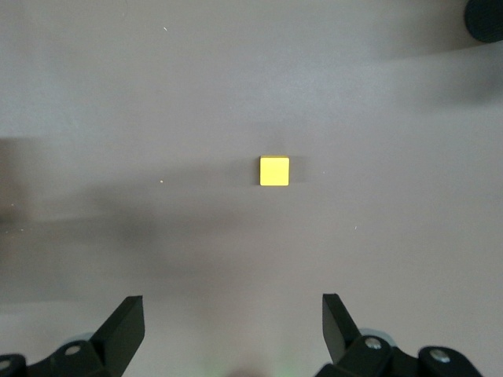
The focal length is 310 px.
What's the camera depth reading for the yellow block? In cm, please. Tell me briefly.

Approximately 53.0 cm.

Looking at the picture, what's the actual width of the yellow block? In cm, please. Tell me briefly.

Something like 4.9 cm.

